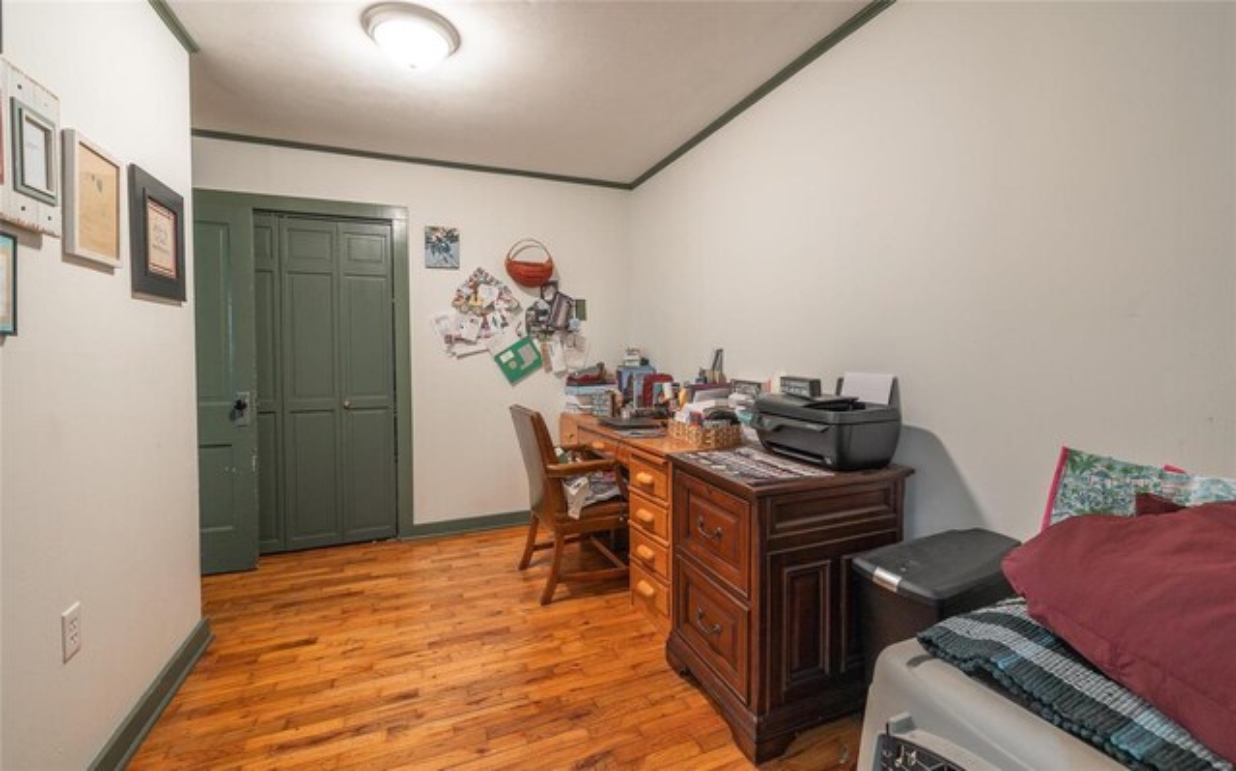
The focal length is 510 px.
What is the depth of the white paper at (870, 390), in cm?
192.4
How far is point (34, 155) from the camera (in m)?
1.204
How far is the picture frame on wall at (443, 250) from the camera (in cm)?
340.4
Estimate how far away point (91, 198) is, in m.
1.432
